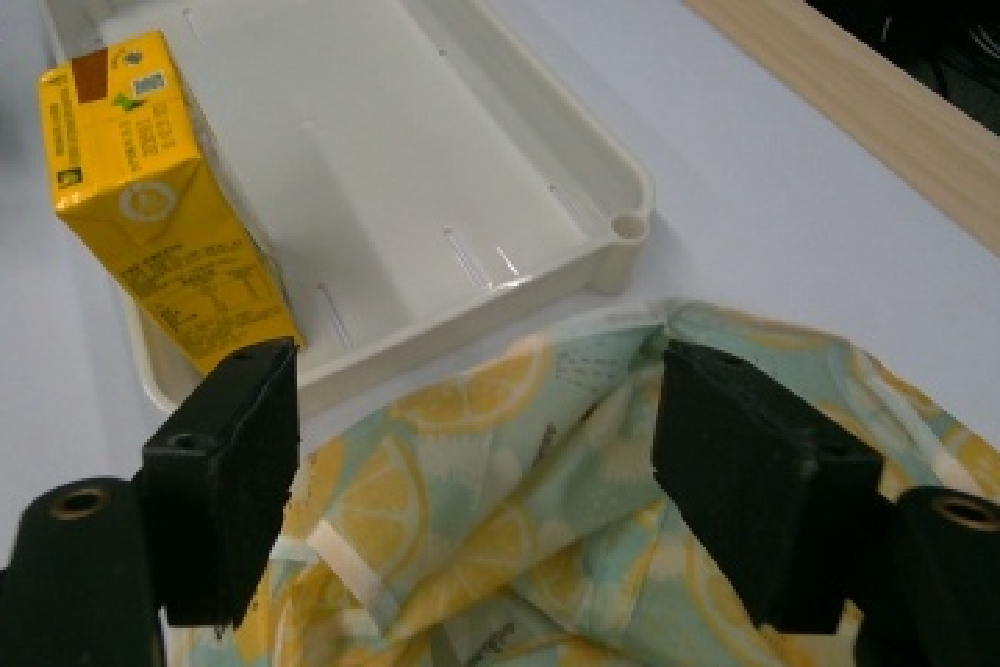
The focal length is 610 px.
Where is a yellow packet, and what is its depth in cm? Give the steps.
Position in the image: (143, 201)
Edges: (91, 250), (222, 183)
Size in the image = √((222 - 91)² + (250 - 183)²) = 147 px
True size ≈ 4.2 cm
Depth = focal length · true size / size in the image = 610 · 4.2 / 147 = 17.4 cm
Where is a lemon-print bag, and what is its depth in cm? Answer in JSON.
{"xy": [487, 546], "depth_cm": 16.7}
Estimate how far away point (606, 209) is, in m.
0.268
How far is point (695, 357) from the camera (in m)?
0.090
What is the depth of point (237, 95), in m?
0.338
